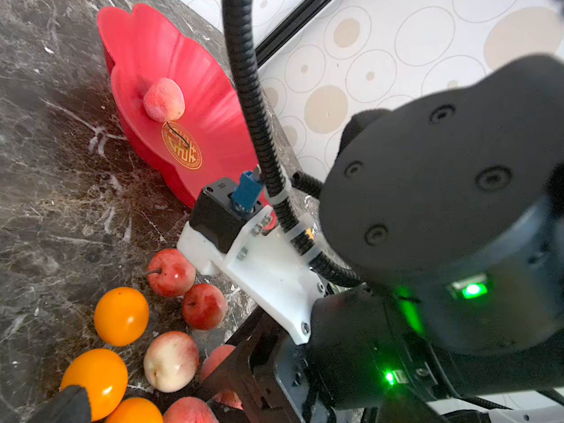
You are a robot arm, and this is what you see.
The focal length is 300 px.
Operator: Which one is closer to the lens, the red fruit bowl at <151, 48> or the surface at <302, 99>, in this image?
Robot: red fruit bowl at <151, 48>
